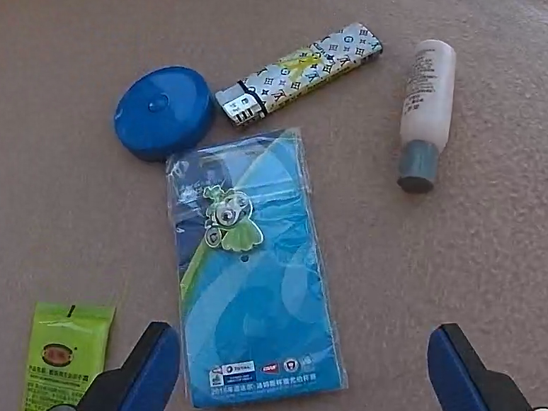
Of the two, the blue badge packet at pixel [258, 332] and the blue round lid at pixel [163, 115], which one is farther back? the blue round lid
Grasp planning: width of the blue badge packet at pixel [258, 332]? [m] about 0.056 m
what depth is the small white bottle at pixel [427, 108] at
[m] about 0.169 m
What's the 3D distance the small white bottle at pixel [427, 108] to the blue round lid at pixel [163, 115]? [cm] about 11.7 cm
